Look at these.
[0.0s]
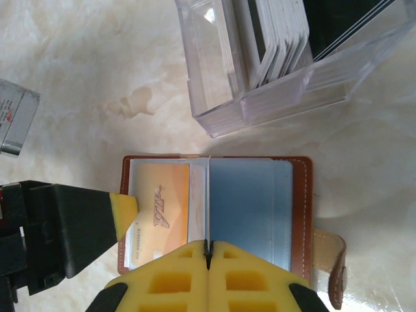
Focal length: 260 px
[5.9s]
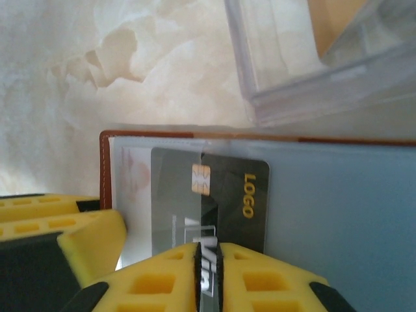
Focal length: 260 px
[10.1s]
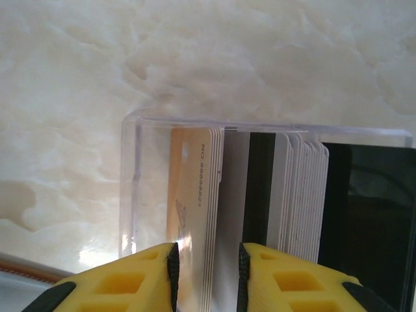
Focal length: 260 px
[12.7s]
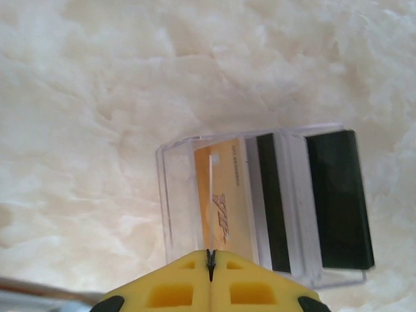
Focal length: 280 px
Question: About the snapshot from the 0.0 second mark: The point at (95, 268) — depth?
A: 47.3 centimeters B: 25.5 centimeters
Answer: B: 25.5 centimeters

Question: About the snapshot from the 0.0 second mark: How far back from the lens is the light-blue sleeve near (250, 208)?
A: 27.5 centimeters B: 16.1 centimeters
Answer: B: 16.1 centimeters

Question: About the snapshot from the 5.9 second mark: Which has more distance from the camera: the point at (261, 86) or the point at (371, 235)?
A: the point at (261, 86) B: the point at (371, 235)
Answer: A: the point at (261, 86)

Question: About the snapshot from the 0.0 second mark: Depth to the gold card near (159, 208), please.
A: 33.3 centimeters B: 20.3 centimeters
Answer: B: 20.3 centimeters

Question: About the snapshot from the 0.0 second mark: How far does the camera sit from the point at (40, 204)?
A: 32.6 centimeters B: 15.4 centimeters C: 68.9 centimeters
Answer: B: 15.4 centimeters

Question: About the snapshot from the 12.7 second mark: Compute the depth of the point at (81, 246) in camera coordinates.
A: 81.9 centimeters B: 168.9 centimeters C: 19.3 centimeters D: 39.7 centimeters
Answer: C: 19.3 centimeters

